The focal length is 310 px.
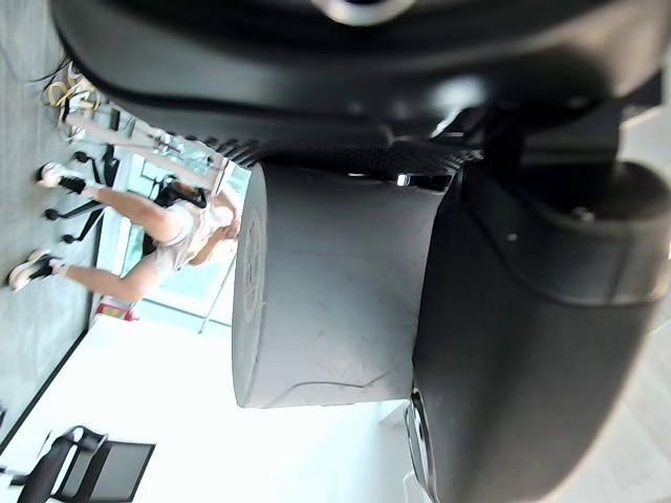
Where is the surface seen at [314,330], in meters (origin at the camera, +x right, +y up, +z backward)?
(-0.008, -0.015, -0.071)

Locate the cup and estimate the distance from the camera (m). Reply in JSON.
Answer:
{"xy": [337, 283], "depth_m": 0.071}

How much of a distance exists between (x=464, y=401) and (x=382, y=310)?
0.026 metres

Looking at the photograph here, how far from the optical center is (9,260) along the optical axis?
4.795ft

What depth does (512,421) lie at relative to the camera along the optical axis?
0.181 feet

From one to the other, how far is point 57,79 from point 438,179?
1.858m

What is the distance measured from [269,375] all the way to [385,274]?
3.6 centimetres

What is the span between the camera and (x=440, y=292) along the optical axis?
68mm

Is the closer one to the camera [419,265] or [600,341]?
[600,341]

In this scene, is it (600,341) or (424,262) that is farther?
(424,262)

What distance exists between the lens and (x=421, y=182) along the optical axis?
0.091 meters

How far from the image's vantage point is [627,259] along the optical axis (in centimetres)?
4.2

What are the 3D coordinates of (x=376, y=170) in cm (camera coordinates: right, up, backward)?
(0.7, 2.5, -8.3)

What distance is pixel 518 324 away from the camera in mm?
49

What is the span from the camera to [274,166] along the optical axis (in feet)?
0.251

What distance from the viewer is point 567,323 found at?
4.6cm

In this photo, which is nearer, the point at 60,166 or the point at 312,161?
the point at 312,161
